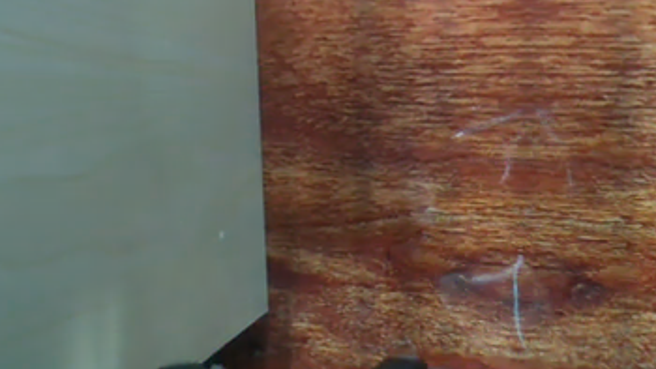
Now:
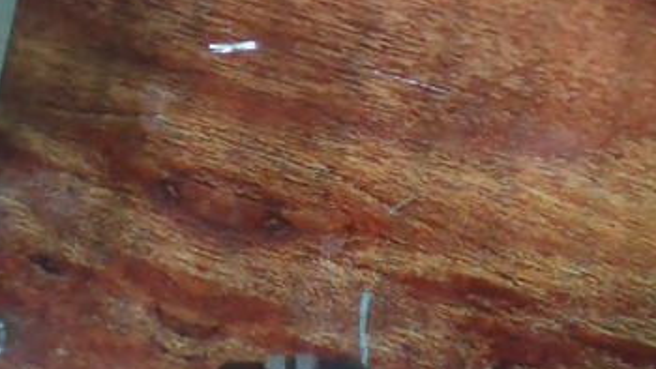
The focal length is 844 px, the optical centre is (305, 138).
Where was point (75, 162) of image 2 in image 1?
[359, 273]
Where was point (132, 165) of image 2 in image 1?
[416, 263]
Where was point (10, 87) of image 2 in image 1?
[275, 217]
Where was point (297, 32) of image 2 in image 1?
[551, 92]
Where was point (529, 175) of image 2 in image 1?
out of view
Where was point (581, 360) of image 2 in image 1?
out of view
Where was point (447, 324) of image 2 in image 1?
out of view
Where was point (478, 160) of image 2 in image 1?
out of view
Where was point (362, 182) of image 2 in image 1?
out of view
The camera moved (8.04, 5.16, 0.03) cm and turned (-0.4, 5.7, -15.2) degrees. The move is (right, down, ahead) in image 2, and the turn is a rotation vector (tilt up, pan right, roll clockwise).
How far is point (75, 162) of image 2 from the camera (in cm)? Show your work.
In image 1: (359, 273)
Lens distortion: small
Corrected for the turn = (359, 273) rotated by (0.4, -5.7, 15.2) degrees = (239, 265)
Parallax in x = 239 - 75 = 164 px
Pixels from centre = 239 - 305 = -66 px
Depth = (focal length * move right - pixels from centre * move ahead) / parallax = (844 * 8.04 - (-66) * 0.03) / 164 = (6785.76 - (-1.98)) / 164 = 6787.74 / 164 = 41.4 cm
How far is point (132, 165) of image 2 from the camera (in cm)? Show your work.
In image 1: (416, 263)
Lens distortion: small
Corrected for the turn = (416, 263) rotated by (0.4, -5.7, 15.2) degrees = (297, 270)
Parallax in x = 297 - 132 = 165 px
Pixels from centre = 297 - 305 = -8 px
Depth = (focal length * move right - pixels from centre * move ahead) / parallax = (844 * 8.04 - (-8) * 0.03) / 165 = (6785.76 - (-0.24)) / 165 = 6786 / 165 = 41.1 cm
